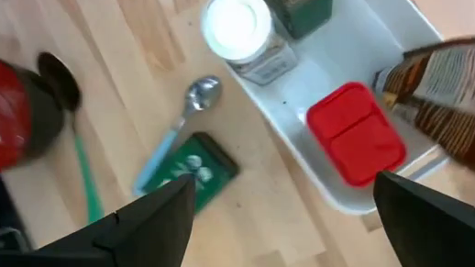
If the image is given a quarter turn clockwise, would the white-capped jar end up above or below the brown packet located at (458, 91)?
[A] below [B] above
B
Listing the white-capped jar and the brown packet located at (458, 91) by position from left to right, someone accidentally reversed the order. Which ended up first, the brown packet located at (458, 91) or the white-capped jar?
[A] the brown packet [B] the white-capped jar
A
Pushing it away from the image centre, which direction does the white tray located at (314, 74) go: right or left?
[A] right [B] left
A
